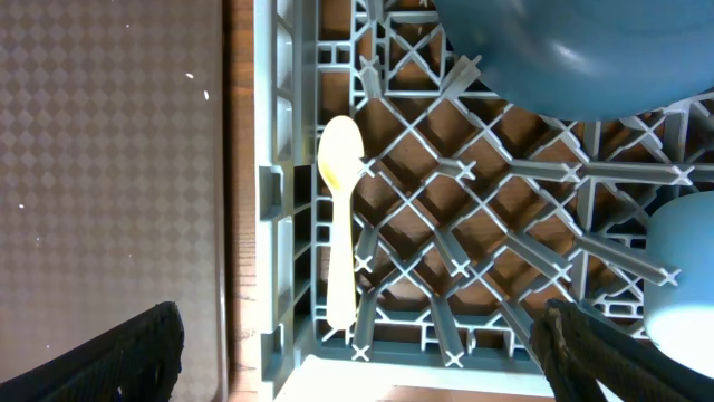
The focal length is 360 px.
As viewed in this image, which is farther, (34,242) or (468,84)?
(34,242)

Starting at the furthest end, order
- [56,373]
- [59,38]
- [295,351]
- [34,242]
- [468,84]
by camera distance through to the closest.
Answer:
[34,242], [59,38], [295,351], [468,84], [56,373]

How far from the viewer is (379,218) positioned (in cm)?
28.8

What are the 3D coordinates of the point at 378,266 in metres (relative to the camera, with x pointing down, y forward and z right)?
(0.054, 0.293, 0.020)

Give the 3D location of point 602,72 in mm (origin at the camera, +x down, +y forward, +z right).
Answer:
(-62, 175, 122)

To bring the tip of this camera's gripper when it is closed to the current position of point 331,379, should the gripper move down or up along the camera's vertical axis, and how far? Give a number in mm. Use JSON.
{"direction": "down", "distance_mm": 103}

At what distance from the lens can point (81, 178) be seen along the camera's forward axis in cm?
30.9

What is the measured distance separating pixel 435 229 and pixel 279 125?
0.134 m

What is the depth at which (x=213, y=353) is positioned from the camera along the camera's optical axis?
0.317 metres

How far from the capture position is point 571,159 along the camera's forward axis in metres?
0.262

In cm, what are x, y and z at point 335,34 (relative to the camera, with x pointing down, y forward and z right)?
(-12.4, 27.0, -1.4)

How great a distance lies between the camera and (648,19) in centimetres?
16.3

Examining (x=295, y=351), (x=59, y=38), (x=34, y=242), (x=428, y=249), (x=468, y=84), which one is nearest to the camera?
(x=468, y=84)

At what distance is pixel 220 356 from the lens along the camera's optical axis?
1.040 feet

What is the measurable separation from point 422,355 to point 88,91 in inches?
13.69

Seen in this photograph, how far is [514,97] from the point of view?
0.208 meters

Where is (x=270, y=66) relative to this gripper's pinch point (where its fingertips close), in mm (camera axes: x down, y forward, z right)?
(-104, 93, -43)

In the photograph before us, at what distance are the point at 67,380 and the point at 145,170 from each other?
0.916 feet

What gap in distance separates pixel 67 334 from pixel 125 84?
23.4 centimetres

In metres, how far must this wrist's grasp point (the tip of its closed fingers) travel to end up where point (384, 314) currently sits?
0.197

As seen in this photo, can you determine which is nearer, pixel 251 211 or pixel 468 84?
pixel 468 84

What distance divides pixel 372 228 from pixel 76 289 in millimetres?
275

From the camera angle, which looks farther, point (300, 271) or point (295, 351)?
point (300, 271)

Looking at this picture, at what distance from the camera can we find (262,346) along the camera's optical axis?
8.16 inches

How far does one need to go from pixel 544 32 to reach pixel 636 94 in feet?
0.190

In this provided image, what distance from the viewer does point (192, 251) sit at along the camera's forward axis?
307 mm

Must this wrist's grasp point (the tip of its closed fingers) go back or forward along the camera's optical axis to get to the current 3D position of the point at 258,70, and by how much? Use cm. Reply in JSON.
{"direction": "forward", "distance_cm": 9.1}
